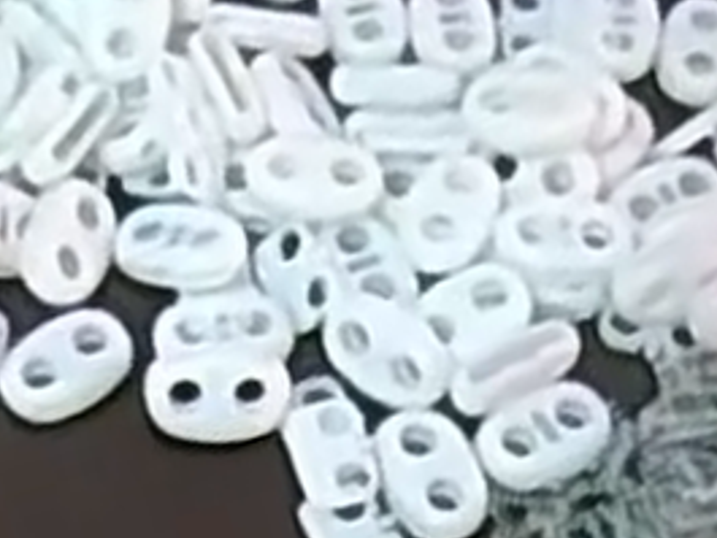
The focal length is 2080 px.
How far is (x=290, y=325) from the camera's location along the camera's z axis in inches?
13.19

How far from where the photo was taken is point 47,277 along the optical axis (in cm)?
33.4

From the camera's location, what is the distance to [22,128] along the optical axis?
345mm

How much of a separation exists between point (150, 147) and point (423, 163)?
4.6cm

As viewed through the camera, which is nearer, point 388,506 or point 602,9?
point 388,506

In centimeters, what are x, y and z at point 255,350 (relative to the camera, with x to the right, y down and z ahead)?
(-1.6, 1.3, 33.1)

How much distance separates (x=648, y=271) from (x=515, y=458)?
3.8 cm

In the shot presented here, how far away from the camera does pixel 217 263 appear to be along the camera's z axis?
34.1 cm

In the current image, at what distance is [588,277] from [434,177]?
30 millimetres

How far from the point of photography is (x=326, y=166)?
346 mm

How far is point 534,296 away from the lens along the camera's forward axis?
33.8cm

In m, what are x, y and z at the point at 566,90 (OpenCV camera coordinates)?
(0.034, -0.029, 0.348)

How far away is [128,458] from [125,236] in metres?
0.039

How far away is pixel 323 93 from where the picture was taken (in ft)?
1.183

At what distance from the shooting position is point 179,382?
1.067 feet

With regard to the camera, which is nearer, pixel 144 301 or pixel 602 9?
pixel 144 301

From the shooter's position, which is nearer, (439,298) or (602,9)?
(439,298)

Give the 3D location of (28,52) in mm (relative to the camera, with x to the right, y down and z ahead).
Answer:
(-56, -37, 352)

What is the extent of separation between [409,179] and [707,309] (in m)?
0.053

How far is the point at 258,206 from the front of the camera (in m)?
0.345

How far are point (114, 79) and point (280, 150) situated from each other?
3.1 cm
